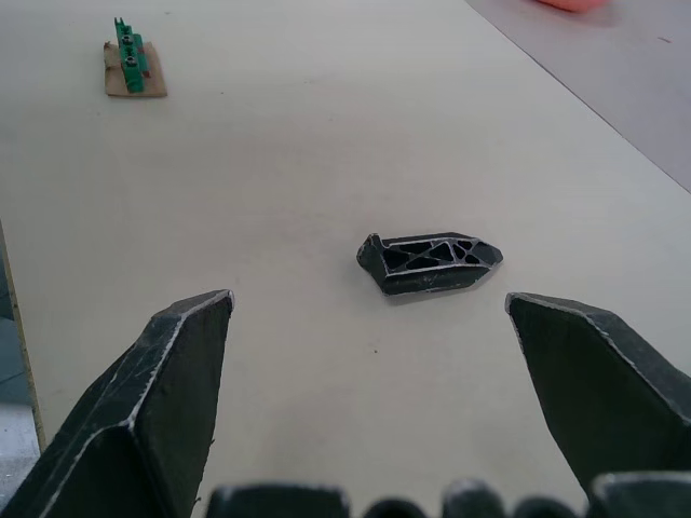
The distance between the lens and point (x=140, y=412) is 0.058 m.
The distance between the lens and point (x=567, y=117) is 0.310 m.
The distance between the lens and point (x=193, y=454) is 0.073 m.
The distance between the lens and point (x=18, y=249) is 0.162 m.
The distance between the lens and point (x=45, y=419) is 0.130 m.
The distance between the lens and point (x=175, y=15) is 0.278 m.
